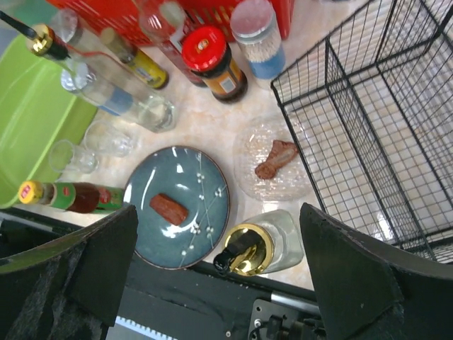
Question: With 50 centimetres more along my pointing direction, would I still be short of the yellow-capped sauce bottle located at (131, 56)? True or false?
Answer: False

Question: Is the target, the red-lidded jar located at (207, 51), left or right of where the fingers are? Reply in plain English.
Answer: Relative to my fingers, the red-lidded jar located at (207, 51) is on my left.

Question: Which direction, left or right, aligns the end effector with the metal lid located at (250, 263)? Reply in plain English.
Answer: Compared with the jaws, the metal lid located at (250, 263) is off to the right.

Question: Robot, how far forward along the approach axis is the red-lidded jar located at (207, 51) from your fingertips in centimeters? Reply in plain English.
Answer: To be level with the red-lidded jar located at (207, 51), the gripper must still advance 28.8 centimetres.

